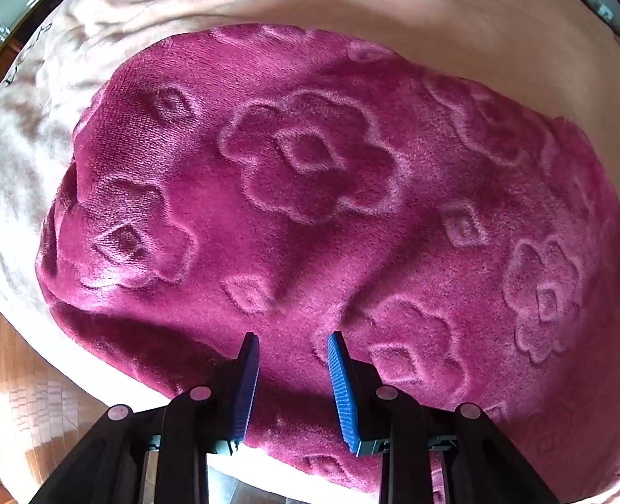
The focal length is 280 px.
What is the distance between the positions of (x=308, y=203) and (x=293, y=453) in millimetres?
136

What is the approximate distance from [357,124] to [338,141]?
1.4 centimetres

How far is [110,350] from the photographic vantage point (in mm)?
133

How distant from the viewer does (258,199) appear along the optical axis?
0.140 m

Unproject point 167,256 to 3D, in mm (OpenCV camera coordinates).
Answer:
(-78, 2, 141)

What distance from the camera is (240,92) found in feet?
0.439

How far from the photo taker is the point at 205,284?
0.144 m

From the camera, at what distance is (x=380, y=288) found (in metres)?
0.138

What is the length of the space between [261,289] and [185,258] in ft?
0.151

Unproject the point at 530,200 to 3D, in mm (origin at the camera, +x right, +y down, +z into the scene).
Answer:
(137, -34, 132)

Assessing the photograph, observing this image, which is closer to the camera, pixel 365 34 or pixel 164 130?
pixel 164 130

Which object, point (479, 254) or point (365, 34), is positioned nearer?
point (479, 254)

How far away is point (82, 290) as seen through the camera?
129mm

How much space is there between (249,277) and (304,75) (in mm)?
115

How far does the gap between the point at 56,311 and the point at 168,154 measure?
0.436 ft

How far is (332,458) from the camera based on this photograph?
126 millimetres

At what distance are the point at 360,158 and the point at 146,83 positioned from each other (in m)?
0.131

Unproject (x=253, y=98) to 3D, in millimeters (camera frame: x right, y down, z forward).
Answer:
(-30, -84, 136)

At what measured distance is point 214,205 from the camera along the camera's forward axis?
0.462 ft

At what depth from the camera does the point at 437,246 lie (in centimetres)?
13.6

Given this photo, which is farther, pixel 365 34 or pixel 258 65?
pixel 365 34
